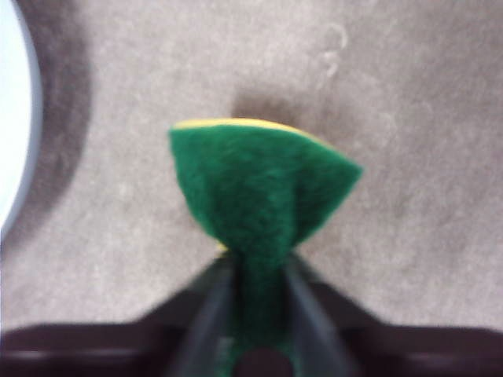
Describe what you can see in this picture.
A soft green item with a yellow edge is in front of dark gripper fingers, above a mottled grey surface. Part of a white object shows at the left side. The lower part of the view is blurry.
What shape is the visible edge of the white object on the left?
The visible edge of the white object is a smooth curve.
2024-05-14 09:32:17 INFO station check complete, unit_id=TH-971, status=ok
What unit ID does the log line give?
The unit ID in the log line is TH-971.
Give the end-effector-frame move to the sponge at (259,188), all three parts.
1 mm right, 30 mm up, 6 mm back
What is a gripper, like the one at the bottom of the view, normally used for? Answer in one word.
Grasping
